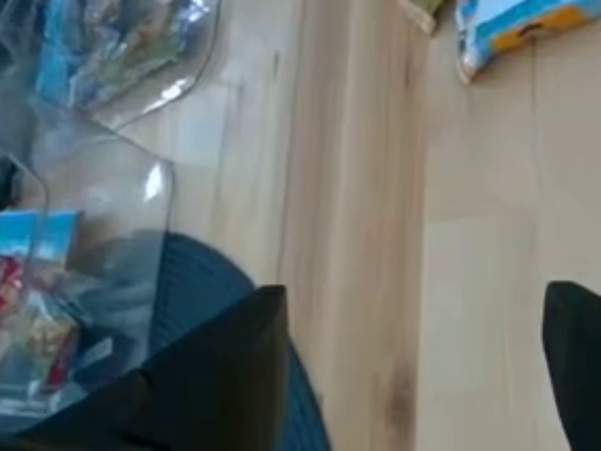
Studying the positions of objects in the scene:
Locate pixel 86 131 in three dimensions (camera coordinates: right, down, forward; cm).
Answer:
(-14.9, -6.6, 48.3)

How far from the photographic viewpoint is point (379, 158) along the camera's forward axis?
0.265 m

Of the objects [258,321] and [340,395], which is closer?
[258,321]

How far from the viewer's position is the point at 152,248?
14.64 inches

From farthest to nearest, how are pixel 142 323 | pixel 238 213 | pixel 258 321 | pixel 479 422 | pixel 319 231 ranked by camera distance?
1. pixel 142 323
2. pixel 238 213
3. pixel 319 231
4. pixel 479 422
5. pixel 258 321

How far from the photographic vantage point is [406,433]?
22.3cm

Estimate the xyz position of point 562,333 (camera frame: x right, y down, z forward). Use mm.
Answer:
(38, 16, 95)

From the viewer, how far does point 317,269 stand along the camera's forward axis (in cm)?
27.4

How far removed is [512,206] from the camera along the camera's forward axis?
0.214 metres

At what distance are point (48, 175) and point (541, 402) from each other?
1.378 ft

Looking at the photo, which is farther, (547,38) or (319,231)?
(319,231)

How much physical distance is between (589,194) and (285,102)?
0.163 metres

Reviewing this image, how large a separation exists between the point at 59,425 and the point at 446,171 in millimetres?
191

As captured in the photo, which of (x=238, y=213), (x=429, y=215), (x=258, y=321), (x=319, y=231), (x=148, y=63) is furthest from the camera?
(x=148, y=63)

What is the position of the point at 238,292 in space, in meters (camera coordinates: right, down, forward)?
(-0.027, 0.030, 0.307)

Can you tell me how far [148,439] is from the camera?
62 mm

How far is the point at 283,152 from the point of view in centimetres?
31.1

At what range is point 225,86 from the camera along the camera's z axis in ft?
1.191

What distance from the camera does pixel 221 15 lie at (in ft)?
1.268

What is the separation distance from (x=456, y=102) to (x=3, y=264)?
358mm

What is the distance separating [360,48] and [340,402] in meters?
0.147

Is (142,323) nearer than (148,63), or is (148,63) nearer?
(142,323)

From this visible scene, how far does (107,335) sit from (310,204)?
0.160 metres
